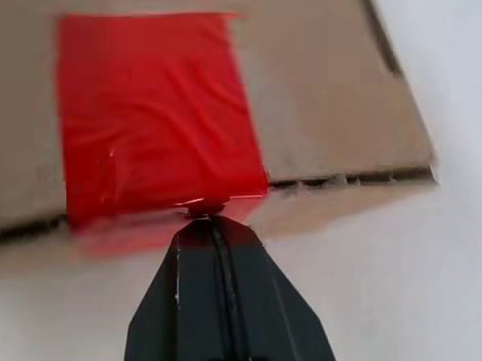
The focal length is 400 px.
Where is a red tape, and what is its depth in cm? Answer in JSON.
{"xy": [151, 106], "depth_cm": 8.8}
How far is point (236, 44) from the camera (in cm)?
10.4
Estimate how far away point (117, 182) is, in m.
0.081
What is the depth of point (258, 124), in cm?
9.7
